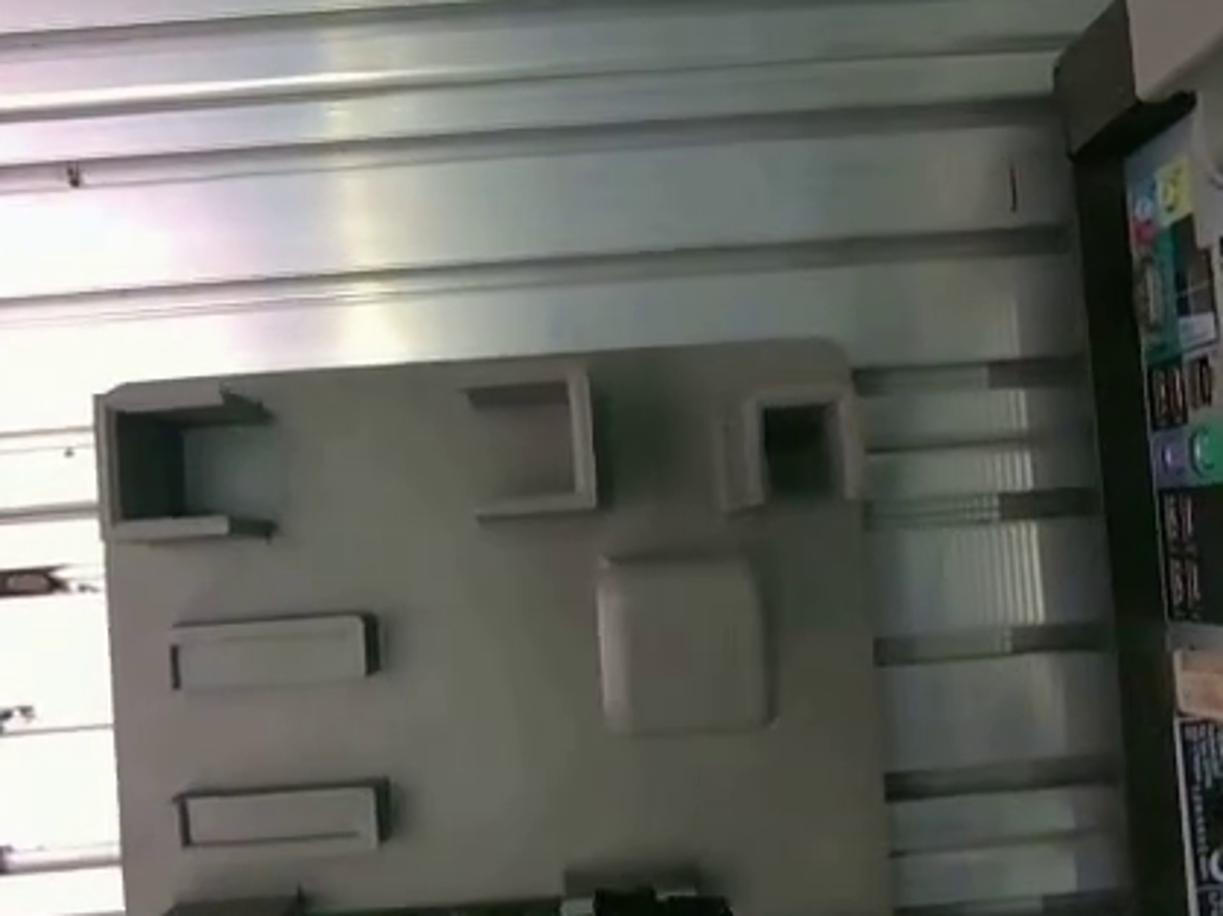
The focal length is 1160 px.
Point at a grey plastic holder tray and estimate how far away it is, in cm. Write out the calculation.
Location: (485, 640)
Edges: (119, 748), (876, 698)
Apparent size = √((876 − 119)² + (748 − 698)²) = 759 px
Physical size ≈ 21.6 cm
Distance = focal length × physical size / apparent size = 1160 × 21.6 / 759 = 33.0 cm
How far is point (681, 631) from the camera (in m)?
0.193
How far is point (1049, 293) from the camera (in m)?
0.344
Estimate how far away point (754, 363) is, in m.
0.335
